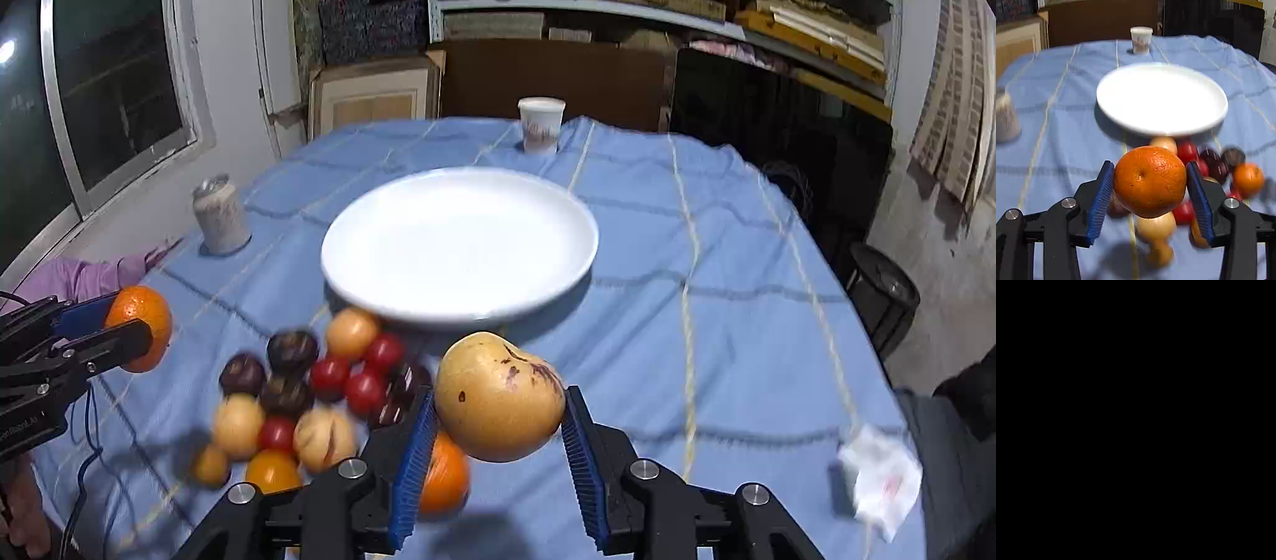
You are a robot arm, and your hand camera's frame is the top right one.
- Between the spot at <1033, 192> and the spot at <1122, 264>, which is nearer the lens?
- The spot at <1122, 264>.
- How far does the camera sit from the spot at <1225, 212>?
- 6.9 centimeters.
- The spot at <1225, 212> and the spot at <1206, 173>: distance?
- 19.2 centimeters.
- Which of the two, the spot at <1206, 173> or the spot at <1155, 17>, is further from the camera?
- The spot at <1155, 17>.
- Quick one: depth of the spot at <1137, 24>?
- 126.4 centimeters.
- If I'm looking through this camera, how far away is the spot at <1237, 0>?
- 116.4 centimeters.
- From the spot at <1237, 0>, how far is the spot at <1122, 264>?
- 183.9 centimeters.
